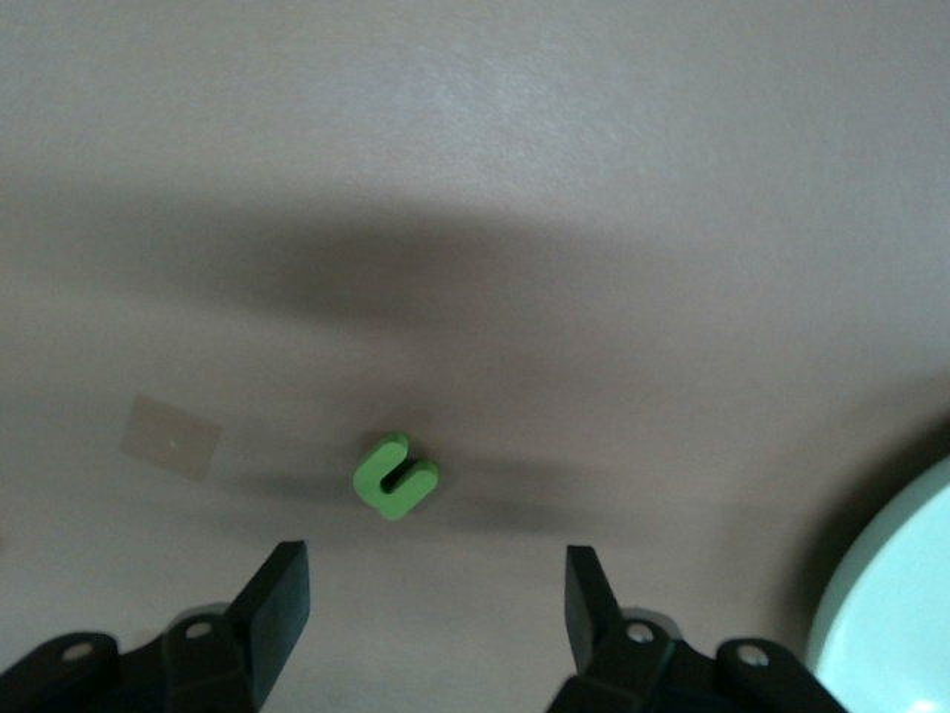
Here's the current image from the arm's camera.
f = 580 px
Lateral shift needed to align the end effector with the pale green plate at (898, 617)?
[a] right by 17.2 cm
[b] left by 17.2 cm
[a]
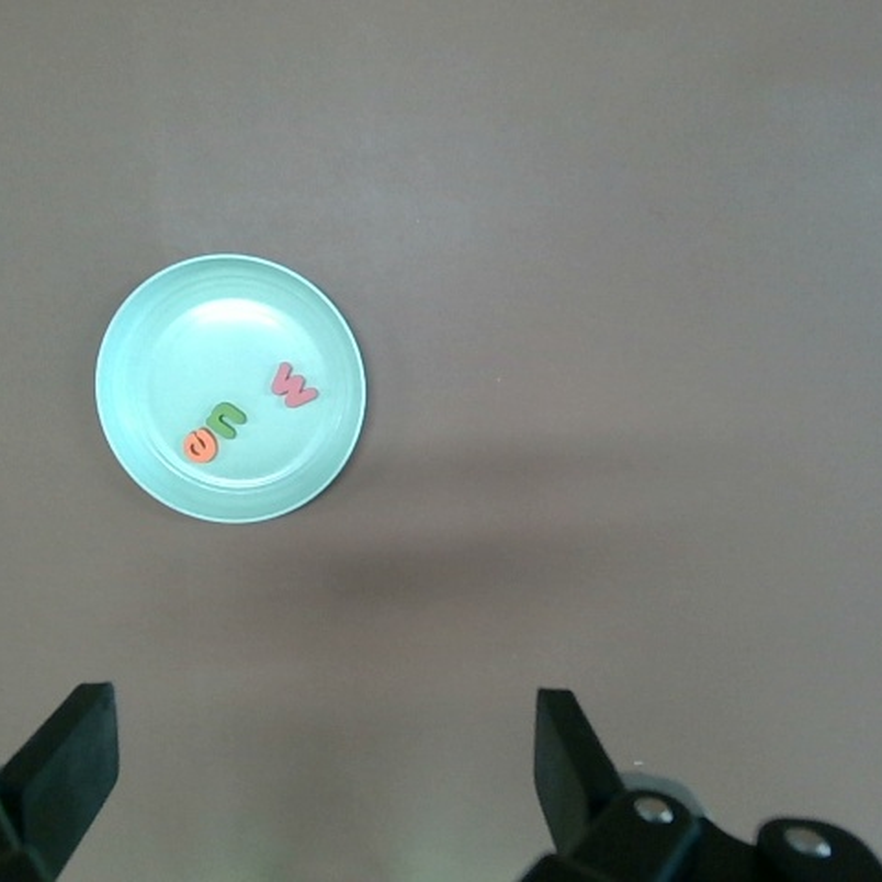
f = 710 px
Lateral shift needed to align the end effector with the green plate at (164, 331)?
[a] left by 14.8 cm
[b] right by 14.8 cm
[a]
